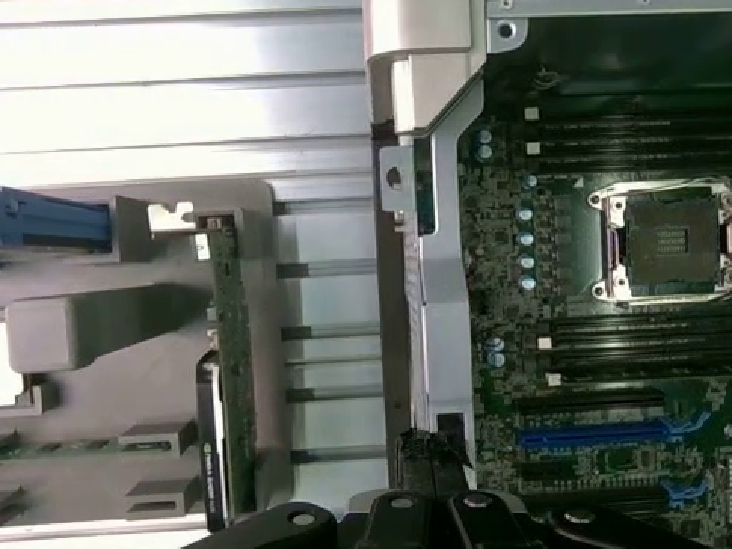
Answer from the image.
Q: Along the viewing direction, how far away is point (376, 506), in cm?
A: 10.7cm
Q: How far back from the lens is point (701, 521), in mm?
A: 356mm
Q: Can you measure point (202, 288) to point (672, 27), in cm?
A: 28.8cm
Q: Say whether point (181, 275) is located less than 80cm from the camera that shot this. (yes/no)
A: yes
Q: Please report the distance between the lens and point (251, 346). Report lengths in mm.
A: 377mm
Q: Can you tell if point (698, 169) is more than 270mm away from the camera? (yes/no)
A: yes
